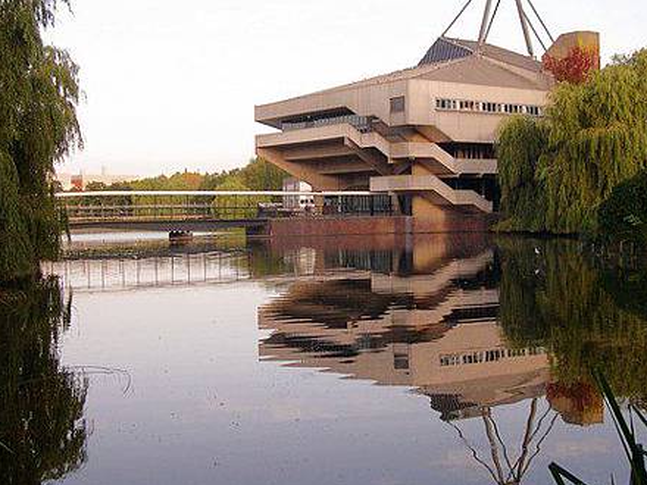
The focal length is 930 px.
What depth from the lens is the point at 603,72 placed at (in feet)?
147

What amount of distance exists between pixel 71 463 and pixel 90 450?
401 millimetres

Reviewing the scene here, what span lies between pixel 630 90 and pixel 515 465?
1515 inches

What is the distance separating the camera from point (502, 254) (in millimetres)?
34336

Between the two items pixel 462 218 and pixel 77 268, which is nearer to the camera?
pixel 77 268

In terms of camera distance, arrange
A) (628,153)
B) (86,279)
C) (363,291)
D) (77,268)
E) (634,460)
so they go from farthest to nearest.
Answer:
1. (628,153)
2. (77,268)
3. (86,279)
4. (363,291)
5. (634,460)

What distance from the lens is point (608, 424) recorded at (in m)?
8.63

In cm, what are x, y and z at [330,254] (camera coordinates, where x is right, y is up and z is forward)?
(29, -53, 3935)

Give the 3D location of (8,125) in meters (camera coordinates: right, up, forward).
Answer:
(-5.87, 2.18, 17.53)

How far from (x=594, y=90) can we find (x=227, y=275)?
2349 centimetres

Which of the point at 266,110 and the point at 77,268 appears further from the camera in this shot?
the point at 266,110

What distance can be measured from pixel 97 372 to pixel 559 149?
117ft

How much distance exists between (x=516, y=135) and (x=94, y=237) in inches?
1554

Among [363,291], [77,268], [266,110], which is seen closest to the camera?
[363,291]

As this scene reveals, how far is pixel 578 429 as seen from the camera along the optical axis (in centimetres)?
836

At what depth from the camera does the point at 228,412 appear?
31.9 ft

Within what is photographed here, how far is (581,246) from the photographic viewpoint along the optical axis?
34781 mm

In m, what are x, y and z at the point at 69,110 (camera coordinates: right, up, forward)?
(-6.50, 3.38, 24.04)

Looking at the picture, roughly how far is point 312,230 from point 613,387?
4840cm

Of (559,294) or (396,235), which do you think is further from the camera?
(396,235)

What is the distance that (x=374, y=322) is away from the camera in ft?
52.5

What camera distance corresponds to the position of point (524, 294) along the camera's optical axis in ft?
64.6

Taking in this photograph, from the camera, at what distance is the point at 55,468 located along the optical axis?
778cm
